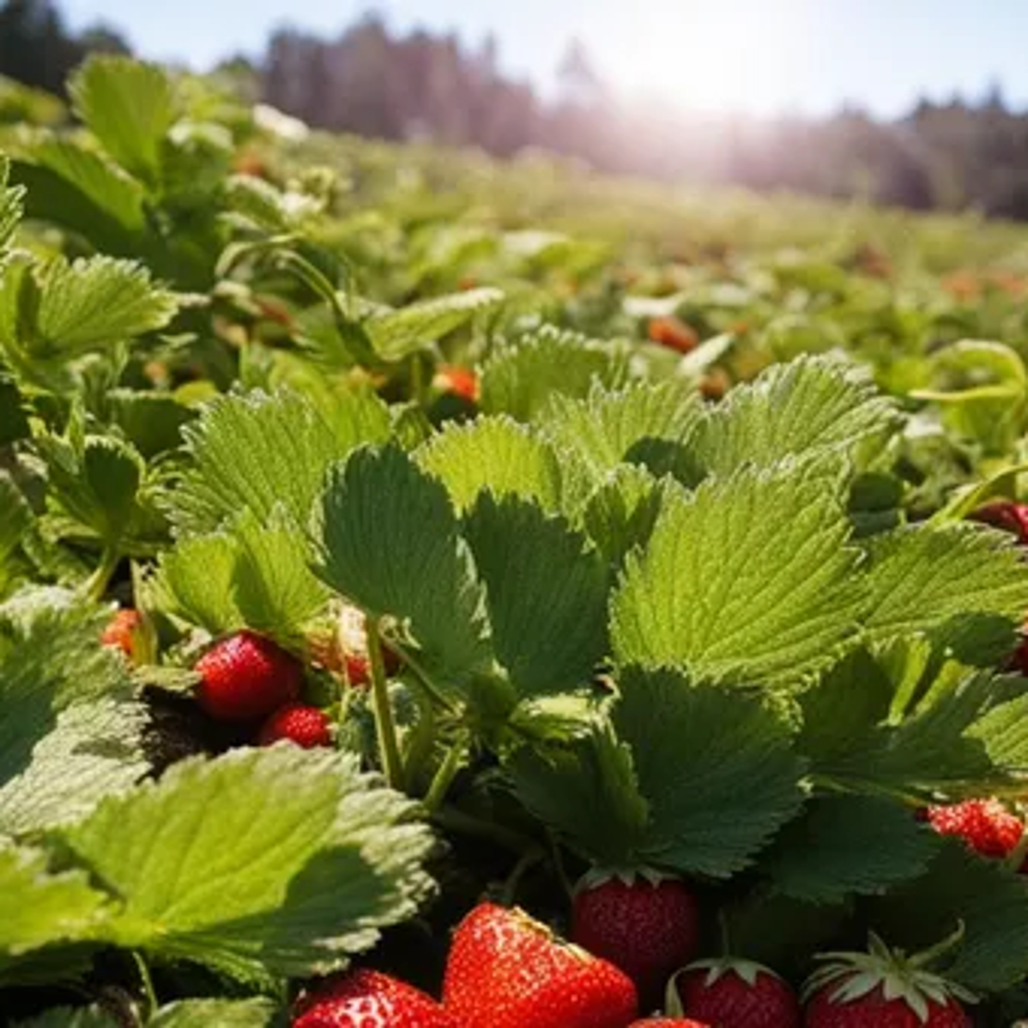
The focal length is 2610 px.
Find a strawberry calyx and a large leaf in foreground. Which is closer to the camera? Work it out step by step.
Strawberry calyx: at (715, 978), depth ≈ 56.6 cm
Large leaf in foreground: at (258, 863), depth ≈ 49.9 cm
Compare the depths: 49.9 < 56.6
Closer to the camera: large leaf in foreground
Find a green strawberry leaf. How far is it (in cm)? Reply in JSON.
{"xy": [972, 739], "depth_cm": 58.2}
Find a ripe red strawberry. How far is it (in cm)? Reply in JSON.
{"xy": [1008, 829], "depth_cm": 64.5}
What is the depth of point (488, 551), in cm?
56.9
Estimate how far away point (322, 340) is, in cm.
79.0
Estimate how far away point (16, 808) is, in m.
0.523
